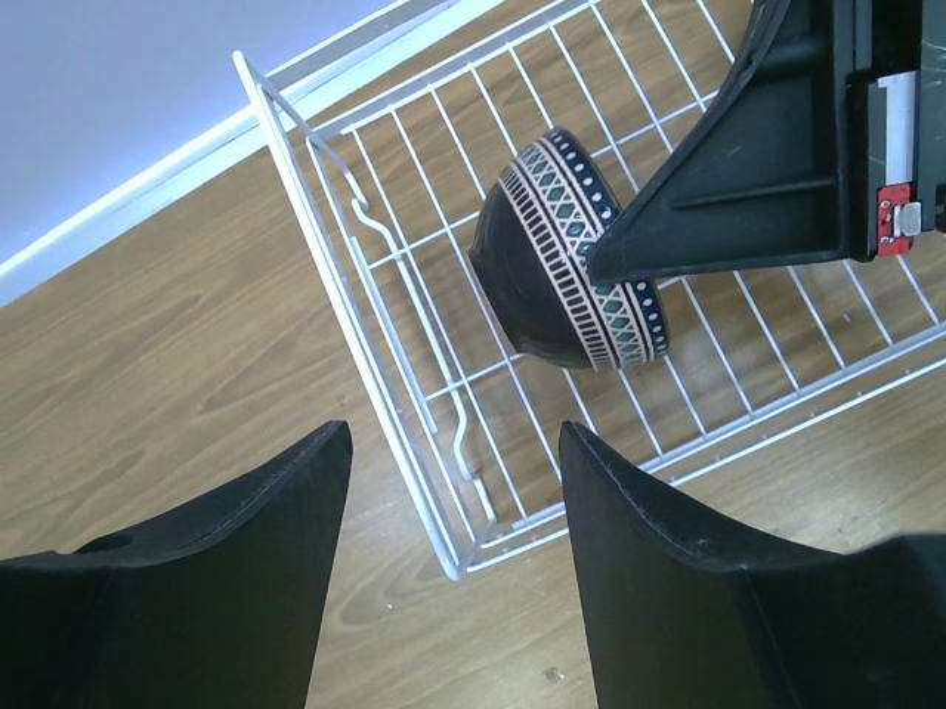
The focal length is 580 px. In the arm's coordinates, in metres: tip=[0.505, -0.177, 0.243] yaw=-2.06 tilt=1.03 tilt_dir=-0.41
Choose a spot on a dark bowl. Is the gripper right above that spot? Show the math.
Dark bowl: at (568, 251)
Going straight down, the gripper lands at: (513, 442)
Error right in the picture ≈ 0.033 m
Error up in the picture ≈ 0.068 m
Picture right, in the arm's axes = (cos(yaw), sin(yaw)) = (cos(-2.06), sin(-2.06)) = (-0.470, -0.883)
Picture up, in the arm's axes = (-sin(yaw), cos(yaw)) = (0.883, -0.470)
Move = error right · picture right + error up · picture up = 0.033 · (-0.470, -0.883) + 0.068 · (0.883, -0.470) = (0.045, -0.061) m
New position = tip + move = (0.505, -0.177) + (0.045, -0.061) = (0.550, -0.238) m
Length of the move = √(0.045² + (-0.061)²) = 0.076 m
Lined up (within 0.02 m)? 0.076 ≥ 0.02, so no
